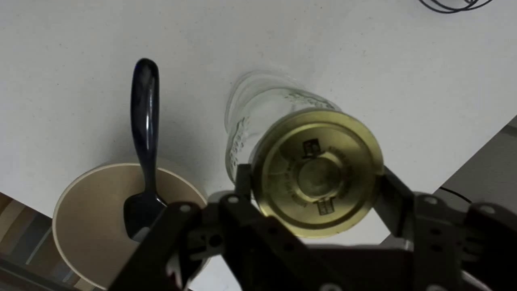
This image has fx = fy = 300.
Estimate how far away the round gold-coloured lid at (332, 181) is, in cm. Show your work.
True size ≈ 6.6 cm
Endpoints: (264, 136), (371, 207)
Apparent size = √((371 - 264)² + (207 - 136)²) = 128 px
Depth = focal length × true size / apparent size = 300 × 6.6 / 128 = 15.5 cm
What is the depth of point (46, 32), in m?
0.27
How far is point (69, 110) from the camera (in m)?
0.30
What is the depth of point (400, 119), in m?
0.35
